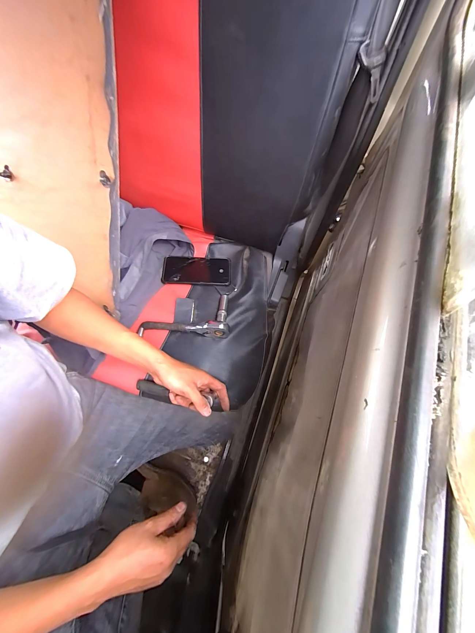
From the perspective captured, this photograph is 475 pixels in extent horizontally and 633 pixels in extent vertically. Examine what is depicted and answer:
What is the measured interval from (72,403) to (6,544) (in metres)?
0.190

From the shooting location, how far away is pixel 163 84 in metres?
0.402

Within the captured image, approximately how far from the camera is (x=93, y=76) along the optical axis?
341 millimetres

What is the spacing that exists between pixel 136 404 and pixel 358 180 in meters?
0.661

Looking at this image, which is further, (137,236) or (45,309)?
(137,236)

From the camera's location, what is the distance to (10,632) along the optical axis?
0.883 ft

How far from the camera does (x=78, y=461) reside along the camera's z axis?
428 millimetres

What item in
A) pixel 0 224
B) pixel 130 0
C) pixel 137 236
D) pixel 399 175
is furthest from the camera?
pixel 137 236

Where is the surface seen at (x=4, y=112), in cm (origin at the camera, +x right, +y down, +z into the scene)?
(-38.1, -33.5, 39.7)

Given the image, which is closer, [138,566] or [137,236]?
[138,566]

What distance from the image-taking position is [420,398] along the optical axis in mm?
136

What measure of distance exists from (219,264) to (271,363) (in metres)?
0.392

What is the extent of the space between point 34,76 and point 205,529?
1006 millimetres

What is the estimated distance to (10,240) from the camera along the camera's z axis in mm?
256

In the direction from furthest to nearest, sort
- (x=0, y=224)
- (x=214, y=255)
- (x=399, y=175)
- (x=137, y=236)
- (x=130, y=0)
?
1. (x=214, y=255)
2. (x=137, y=236)
3. (x=130, y=0)
4. (x=399, y=175)
5. (x=0, y=224)

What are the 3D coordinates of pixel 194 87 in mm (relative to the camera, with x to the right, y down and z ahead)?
(-71, -378, 399)

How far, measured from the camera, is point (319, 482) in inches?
8.54

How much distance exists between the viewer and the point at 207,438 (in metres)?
0.593

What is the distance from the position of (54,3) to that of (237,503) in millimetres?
970

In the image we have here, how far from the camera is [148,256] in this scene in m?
0.529

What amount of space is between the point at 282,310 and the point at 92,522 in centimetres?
69.2

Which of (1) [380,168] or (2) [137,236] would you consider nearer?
(1) [380,168]

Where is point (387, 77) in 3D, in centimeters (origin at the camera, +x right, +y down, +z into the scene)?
(22.4, -35.7, 36.2)
